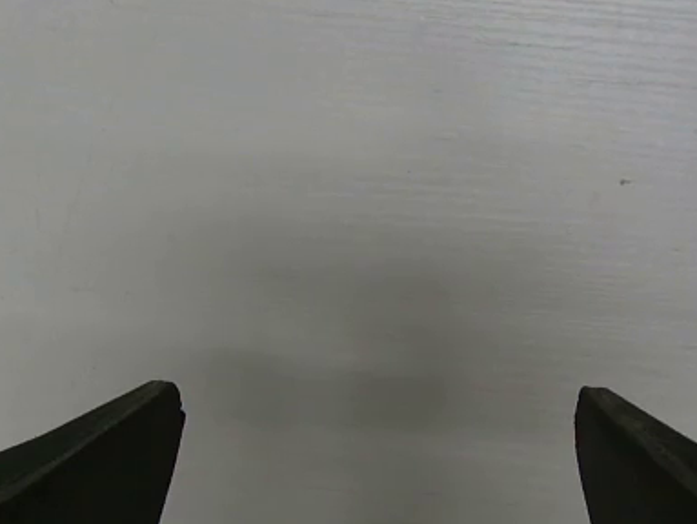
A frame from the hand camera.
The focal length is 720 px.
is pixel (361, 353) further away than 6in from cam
Yes

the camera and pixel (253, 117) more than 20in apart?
No

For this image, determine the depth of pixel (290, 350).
9.7in

